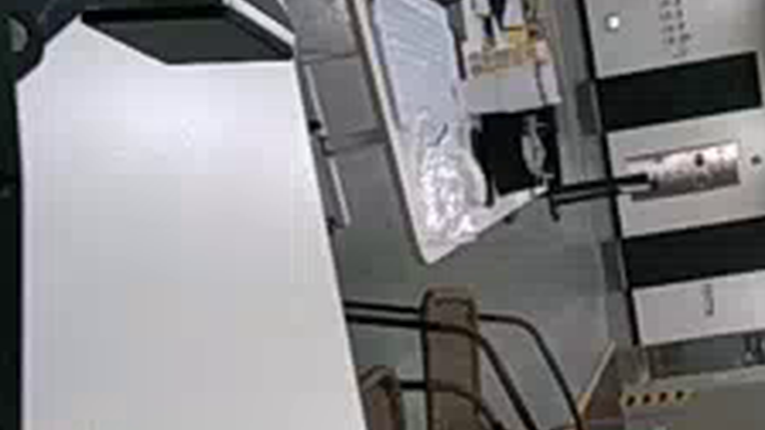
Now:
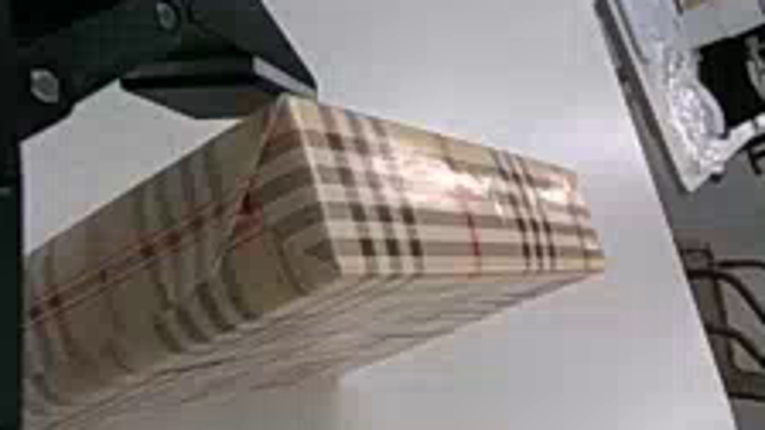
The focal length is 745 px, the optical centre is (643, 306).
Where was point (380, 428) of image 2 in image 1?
out of view
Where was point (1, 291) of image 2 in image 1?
on the gripper
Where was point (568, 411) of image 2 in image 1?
out of view
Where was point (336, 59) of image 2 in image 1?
out of view
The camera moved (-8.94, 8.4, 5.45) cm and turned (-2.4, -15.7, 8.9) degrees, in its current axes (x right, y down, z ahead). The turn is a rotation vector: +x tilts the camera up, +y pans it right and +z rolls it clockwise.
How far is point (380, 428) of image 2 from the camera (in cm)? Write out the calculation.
Same point in image 1: out of view, so can't triangulate
Depth by eye ≈ 29.4 cm
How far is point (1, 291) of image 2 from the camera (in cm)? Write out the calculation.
Same point in image 1: it moves with the camera, so can't triangulate
Depth by eye ≈ 9.1 cm
